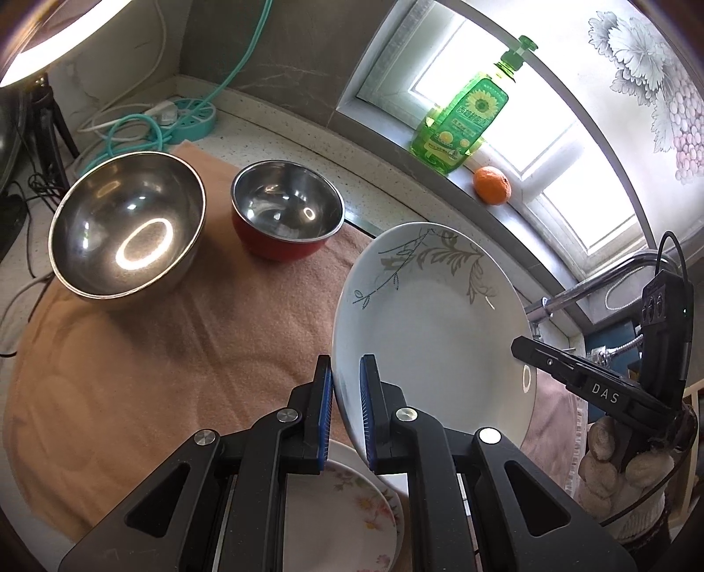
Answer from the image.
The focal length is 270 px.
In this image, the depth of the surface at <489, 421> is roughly 16.1 centimeters.
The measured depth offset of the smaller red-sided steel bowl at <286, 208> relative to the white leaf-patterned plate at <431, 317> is 9.5 centimeters.
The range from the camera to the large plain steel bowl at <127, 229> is 17.9 centimeters.
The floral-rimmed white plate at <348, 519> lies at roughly 17.0 centimeters from the camera.
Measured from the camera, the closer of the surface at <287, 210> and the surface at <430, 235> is the surface at <430, 235>.
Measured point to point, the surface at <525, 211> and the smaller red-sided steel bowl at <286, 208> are 51.3 centimeters apart.
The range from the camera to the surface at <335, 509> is 17.2 centimeters.
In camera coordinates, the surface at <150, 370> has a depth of 17.3 centimeters.
